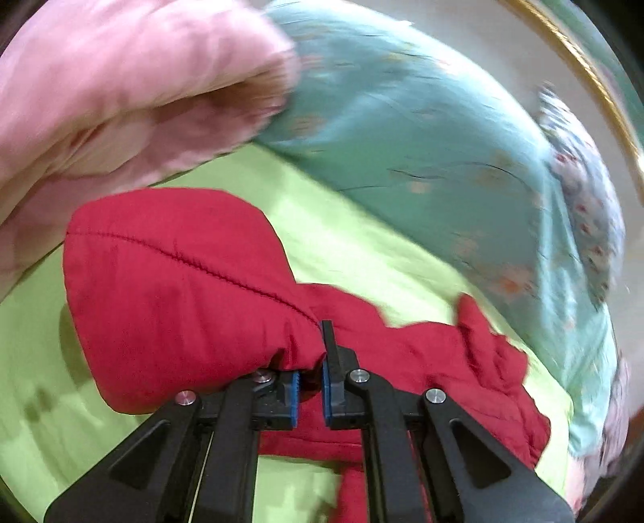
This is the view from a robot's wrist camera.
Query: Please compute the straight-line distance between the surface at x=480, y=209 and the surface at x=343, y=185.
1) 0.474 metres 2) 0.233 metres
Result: 2
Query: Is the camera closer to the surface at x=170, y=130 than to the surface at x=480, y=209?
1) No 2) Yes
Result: 2
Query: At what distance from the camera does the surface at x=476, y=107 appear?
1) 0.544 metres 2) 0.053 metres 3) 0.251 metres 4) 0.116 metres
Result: 3
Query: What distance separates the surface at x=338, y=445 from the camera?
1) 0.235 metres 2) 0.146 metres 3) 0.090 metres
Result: 2
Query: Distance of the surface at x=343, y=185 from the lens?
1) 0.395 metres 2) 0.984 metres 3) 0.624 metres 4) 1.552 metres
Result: 1
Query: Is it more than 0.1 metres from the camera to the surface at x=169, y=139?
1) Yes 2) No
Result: 1
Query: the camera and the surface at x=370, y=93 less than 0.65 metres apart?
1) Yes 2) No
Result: 1
